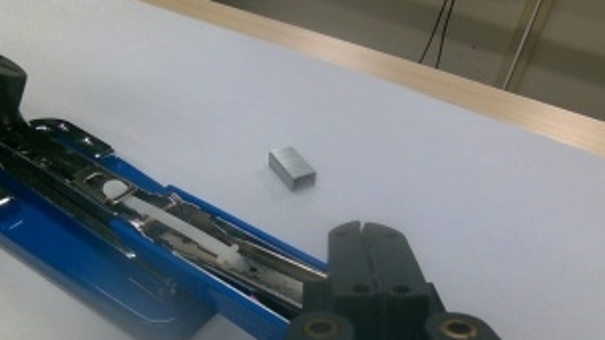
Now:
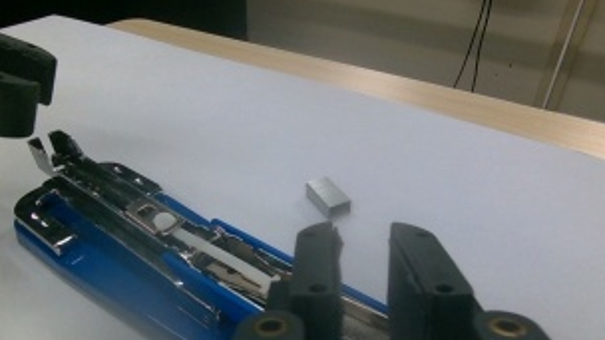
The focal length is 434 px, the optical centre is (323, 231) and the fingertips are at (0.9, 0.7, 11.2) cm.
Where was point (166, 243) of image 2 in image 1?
[115, 211]
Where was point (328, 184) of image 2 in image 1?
[293, 154]
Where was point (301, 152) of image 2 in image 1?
[264, 118]
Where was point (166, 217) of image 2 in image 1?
[116, 185]
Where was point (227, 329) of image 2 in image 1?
[186, 303]
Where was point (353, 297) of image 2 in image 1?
[304, 261]
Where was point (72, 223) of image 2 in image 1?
[9, 184]
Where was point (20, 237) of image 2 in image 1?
out of view
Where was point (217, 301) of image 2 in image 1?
[174, 273]
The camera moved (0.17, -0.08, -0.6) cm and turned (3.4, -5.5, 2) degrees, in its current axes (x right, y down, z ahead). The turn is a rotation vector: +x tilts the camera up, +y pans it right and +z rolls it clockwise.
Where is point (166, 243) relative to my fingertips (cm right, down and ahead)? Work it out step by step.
Match in image 1: (115, 211)
Lens distortion: small
With the camera's turn undone = (115, 211) rotated by (-3.4, 5.5, -2) degrees = (164, 243)
Disparity in x = 164 − 166 = -2 px, too small to triangulate
Estimated depth ≈ 15.2 cm
Right of the camera = (x − centre x) × depth ÷ focal length = (166 − 323) × 15.2 ÷ 434 = -5.5 cm
Down from the camera = (y − centre y) × depth ÷ focal length = (243 − 231) × 15.2 ÷ 434 = 0.4 cm
From the fingertips = (right, down, depth) − fingertips = (-5.5, 0.4, 15.2) − (0.9, 0.7, 11.2) = (-6.4, -0.3, 4.0) cm
Between the fingers? no
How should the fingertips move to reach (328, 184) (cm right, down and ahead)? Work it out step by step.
Match in image 1: (293, 154)
Lens distortion: small
With the camera's turn undone = (293, 154) rotated by (-3.4, 5.5, -2) degrees = (333, 181)
Disparity in x = 333 − 328 = 5 px, too small to triangulate
Estimated depth ≈ 22.0 cm
Right of the camera = (x − centre x) × depth ÷ focal length = (328 − 323) × 22.0 ÷ 434 = 0.3 cm
Down from the camera = (y − centre y) × depth ÷ focal length = (184 − 231) × 22.0 ÷ 434 = -2.4 cm
From the fingertips = (right, down, depth) − fingertips = (0.3, -2.4, 22.0) − (0.9, 0.7, 11.2) = (-0.6, -3.1, 10.8) cm
Between the fingers? no
